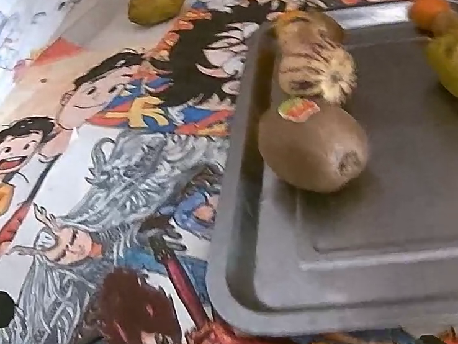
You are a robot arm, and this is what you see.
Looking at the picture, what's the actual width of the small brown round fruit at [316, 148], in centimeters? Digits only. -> 6.1
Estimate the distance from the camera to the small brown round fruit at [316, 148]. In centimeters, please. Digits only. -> 23.4
